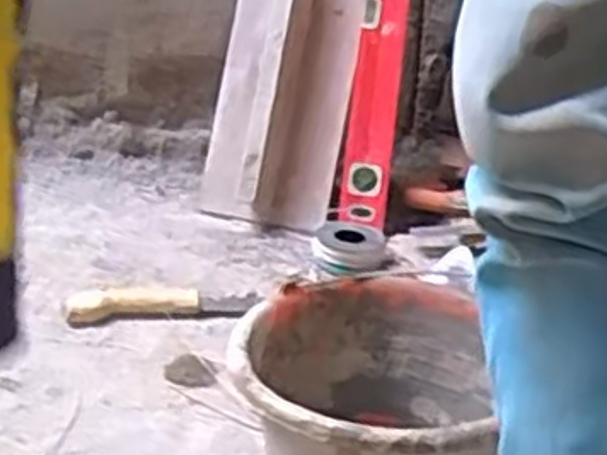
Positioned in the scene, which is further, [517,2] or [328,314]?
[328,314]

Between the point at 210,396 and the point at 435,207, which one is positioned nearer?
the point at 210,396

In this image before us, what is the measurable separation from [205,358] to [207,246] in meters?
0.276

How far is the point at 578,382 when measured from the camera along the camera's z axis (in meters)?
0.482

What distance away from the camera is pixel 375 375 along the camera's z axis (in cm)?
89.9

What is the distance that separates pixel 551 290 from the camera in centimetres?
47.3

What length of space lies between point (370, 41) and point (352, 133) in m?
0.118

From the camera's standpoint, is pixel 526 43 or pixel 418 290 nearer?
pixel 526 43

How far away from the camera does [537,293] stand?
1.557 ft

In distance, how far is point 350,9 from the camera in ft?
4.397

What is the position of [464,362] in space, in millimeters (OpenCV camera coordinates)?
(131, 110, 869)

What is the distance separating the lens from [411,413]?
0.882 metres

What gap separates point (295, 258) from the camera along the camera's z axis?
1.282m

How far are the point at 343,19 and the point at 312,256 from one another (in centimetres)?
31.9

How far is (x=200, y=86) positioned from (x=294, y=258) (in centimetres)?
35.9

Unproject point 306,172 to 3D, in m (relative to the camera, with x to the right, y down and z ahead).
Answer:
(0.003, -0.071, 1.335)

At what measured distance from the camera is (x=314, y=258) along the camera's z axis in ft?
4.103

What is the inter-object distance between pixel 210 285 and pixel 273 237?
138mm

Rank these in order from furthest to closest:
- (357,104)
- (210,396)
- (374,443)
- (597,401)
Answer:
(357,104), (210,396), (374,443), (597,401)

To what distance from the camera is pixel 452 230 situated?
1.299 meters

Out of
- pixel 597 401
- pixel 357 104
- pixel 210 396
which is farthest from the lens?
pixel 357 104

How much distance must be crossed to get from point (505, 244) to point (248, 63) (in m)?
0.945

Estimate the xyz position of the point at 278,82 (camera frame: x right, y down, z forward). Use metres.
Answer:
(-0.031, -0.185, 1.312)
